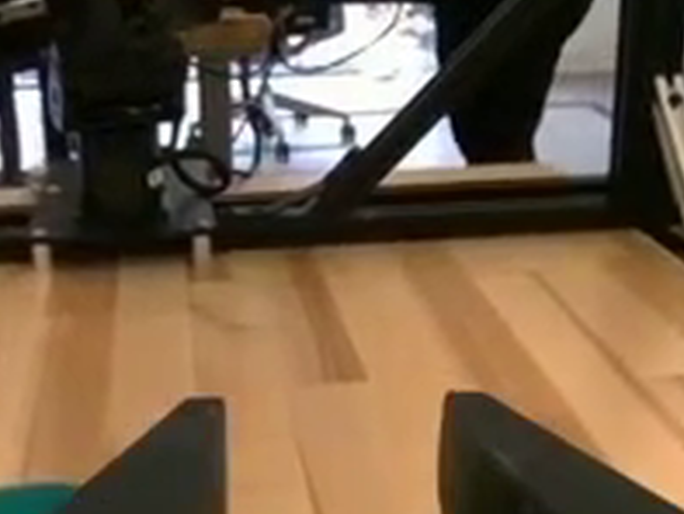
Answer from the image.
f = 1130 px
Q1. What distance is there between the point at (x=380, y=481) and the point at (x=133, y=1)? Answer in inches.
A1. Roughly 10.4 in

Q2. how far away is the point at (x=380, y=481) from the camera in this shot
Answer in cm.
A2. Roughly 48.8 cm

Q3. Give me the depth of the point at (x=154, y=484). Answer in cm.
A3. Roughly 8.3 cm

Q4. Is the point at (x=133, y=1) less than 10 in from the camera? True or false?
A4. False

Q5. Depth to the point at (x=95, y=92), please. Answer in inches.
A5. Roughly 27.9 in

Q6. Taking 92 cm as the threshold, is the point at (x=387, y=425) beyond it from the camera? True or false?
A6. False

